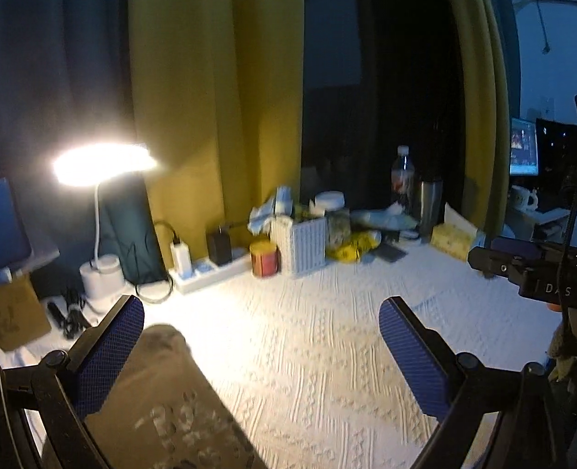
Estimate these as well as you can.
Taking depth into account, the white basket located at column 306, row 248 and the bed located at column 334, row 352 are 24.1 centimetres apart.
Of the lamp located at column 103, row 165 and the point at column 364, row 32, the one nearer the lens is the lamp located at column 103, row 165.
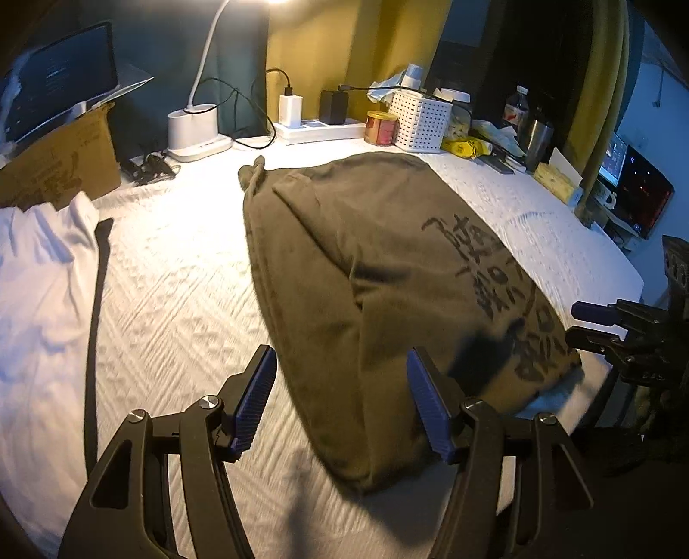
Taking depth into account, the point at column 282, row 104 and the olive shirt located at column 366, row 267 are 38.3 centimetres apart.
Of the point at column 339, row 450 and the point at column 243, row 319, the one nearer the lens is the point at column 339, row 450.
